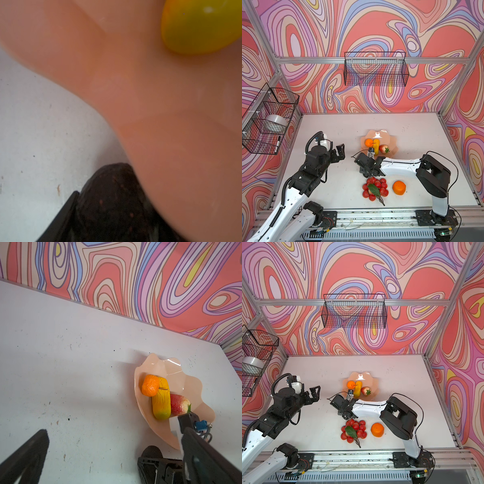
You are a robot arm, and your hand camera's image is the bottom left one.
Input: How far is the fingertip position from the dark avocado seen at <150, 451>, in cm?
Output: Approximately 27.4 cm
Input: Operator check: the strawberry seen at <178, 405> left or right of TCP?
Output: Right
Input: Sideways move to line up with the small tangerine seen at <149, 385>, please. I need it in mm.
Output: Right: 101 mm
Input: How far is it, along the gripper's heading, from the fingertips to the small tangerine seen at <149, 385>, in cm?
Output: Approximately 22.8 cm
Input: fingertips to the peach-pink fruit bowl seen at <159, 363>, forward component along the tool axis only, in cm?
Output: Approximately 33.0 cm
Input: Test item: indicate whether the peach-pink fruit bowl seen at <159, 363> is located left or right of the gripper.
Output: Right
